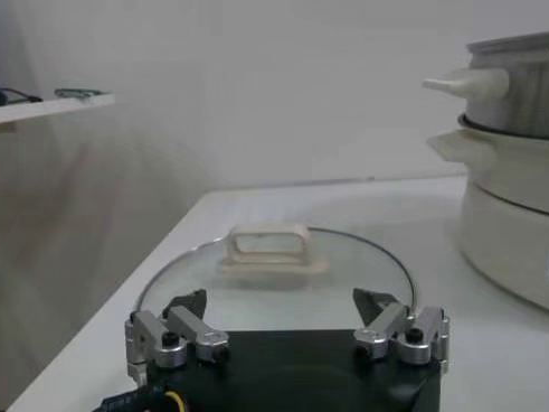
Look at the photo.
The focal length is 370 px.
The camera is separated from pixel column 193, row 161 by 73.7 centimetres.
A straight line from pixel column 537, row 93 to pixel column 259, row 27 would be 48.3 centimetres long.
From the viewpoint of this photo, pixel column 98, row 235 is 82.1 centimetres away.
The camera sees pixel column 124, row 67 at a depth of 68.8 centimetres.
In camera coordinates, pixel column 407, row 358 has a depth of 14.8 centimetres.
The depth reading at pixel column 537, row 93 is 27.1 centimetres.
